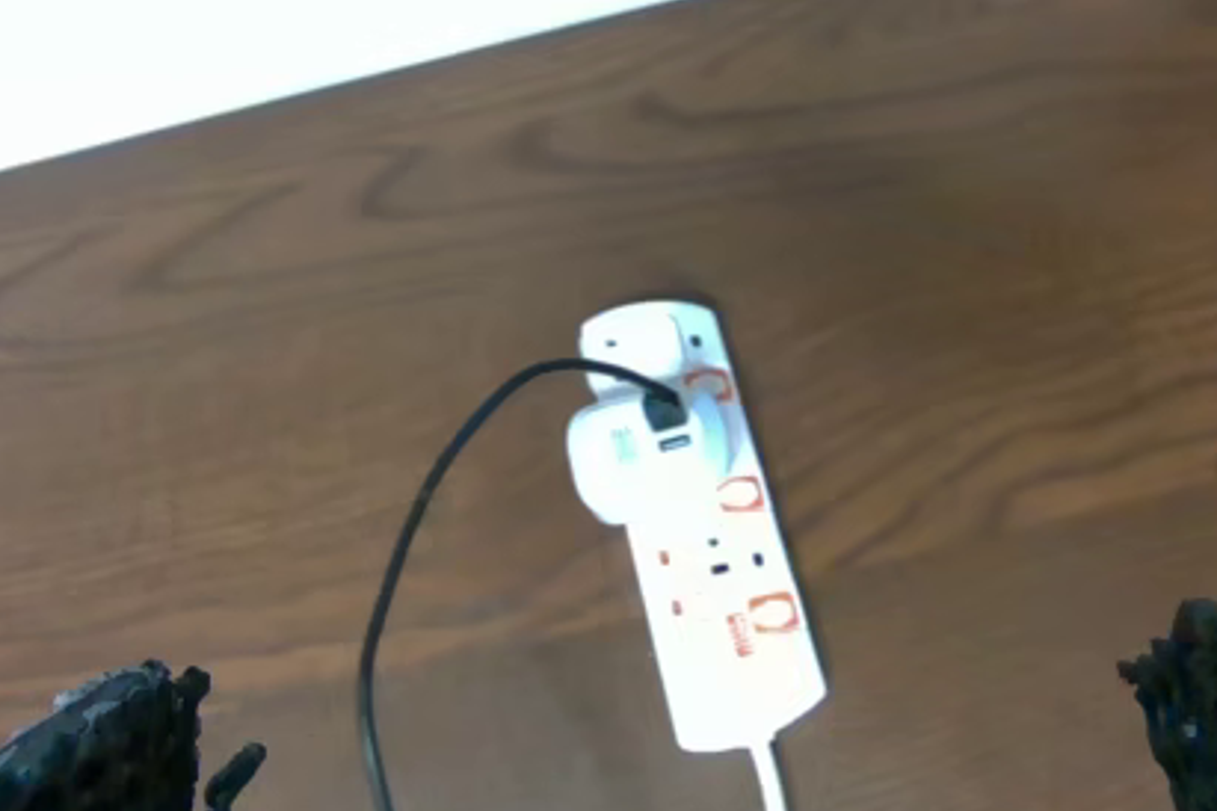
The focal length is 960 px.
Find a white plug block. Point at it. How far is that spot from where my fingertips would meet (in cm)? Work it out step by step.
Where the fingertips would meet: pixel (634, 718), depth ~ 9.5 cm
White plug block: pixel (741, 670), depth ~ 40.4 cm
Ahead = object depth - fingertip depth = 40.4 - 9.5 = 30.9 cm
Right of the fingertips ~ 4.4 cm
Down from the fingertips ~ 9.4 cm
Total distance = sqrt(ahead**2 + right**2 + down**2) = sqrt(30.9**2 + 4.4**2 + 9.4**2) = 32.6 cm
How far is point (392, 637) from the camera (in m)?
0.451
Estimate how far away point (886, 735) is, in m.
0.412
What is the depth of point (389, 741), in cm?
43.3
